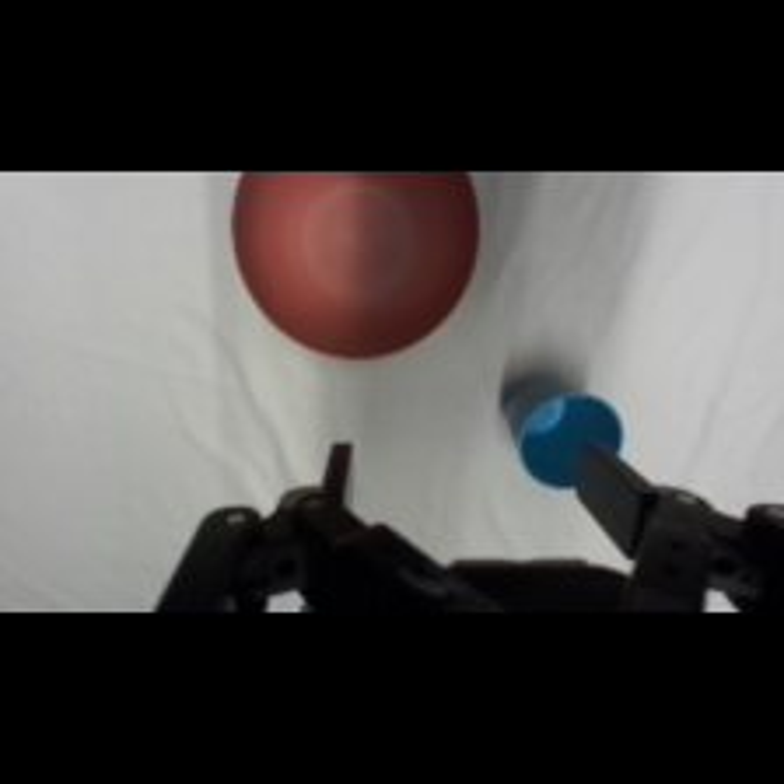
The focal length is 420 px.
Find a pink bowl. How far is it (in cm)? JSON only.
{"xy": [355, 257], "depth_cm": 36.0}
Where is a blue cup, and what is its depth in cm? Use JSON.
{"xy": [565, 435], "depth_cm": 38.5}
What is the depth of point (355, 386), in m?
0.398
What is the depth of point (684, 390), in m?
0.400
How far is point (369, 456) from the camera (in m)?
0.419
